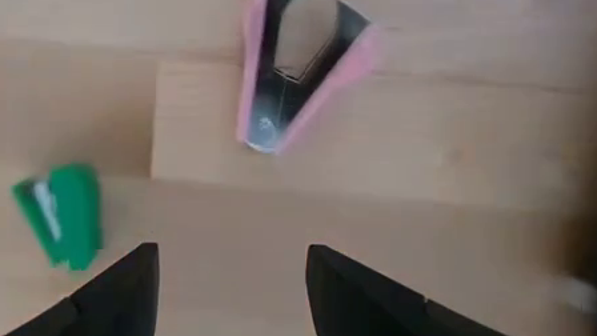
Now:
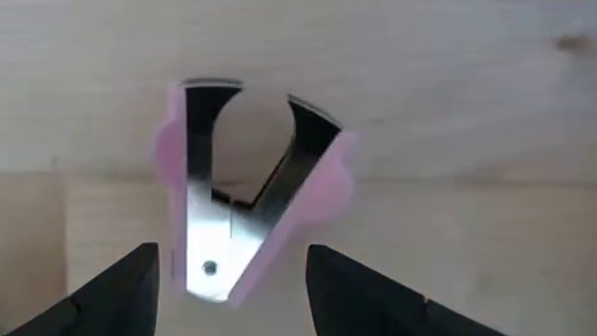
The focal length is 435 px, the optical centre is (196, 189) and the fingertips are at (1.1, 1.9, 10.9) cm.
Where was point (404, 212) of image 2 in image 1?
[406, 98]
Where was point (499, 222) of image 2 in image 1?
[471, 112]
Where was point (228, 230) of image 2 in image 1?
[279, 98]
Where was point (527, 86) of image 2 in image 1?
[502, 10]
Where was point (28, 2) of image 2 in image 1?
out of view
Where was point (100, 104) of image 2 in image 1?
[194, 0]
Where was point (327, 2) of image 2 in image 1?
out of view
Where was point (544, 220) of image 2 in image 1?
[504, 114]
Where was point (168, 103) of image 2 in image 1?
out of view
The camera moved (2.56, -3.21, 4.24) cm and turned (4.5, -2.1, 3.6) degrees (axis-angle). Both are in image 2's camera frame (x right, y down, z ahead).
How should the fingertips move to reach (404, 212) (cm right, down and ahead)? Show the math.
In image 1: (406, 98)
Lens distortion: small
Corrected for the turn = (406, 98) rotated by (-4.5, 2.1, -3.6) degrees = (418, 118)
Parallax in y = 118 - 212 = -94 px
Pixels from centre = 118 - 189 = -71 px
Depth = (focal length * move down - pixels from centre * move ahead) / parallax = (435 * (-3.21) - (-71) * 4.24) / (-94) = (-1396.35 - (-301.04)) / (-94) = -1095.31 / (-94) = 11.7 cm
Right of the camera = (x - centre x) * depth / focal length = (404 - 196) * 11.7 / 435 = 5.6 cm
Down from the camera = (y - centre y) * depth / focal length = (212 - 189) * 11.7 / 435 = 0.6 cm
Offset = (right, down, depth) - fingertips = (5.6, 0.6, 11.7) - (1.1, 1.9, 10.9) = (4.5, -1.3, 0.8) cm
Would the fingertips close on that exact spot? maybe
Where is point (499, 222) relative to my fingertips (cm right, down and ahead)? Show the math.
In image 1: (471, 112)
Lens distortion: small
Corrected for the turn = (471, 112) rotated by (-4.5, 2.1, -3.6) degrees = (486, 128)
Parallax in y = 128 - 222 = -94 px
Pixels from centre = 128 - 189 = -61 px
Depth = (focal length * move down - pixels from centre * move ahead) / parallax = (435 * (-3.21) - (-61) * 4.24) / (-94) = (-1396.35 - (-258.64)) / (-94) = -1137.71 / (-94) = 12.1 cm
Right of the camera = (x - centre x) * depth / focal length = (499 - 196) * 12.1 / 435 = 8.4 cm
Down from the camera = (y - centre y) * depth / focal length = (222 - 189) * 12.1 / 435 = 0.9 cm
Offset = (right, down, depth) - fingertips = (8.4, 0.9, 12.1) - (1.1, 1.9, 10.9) = (7.3, -1.0, 1.2) cm
Would the fingertips close on that exact spot? no
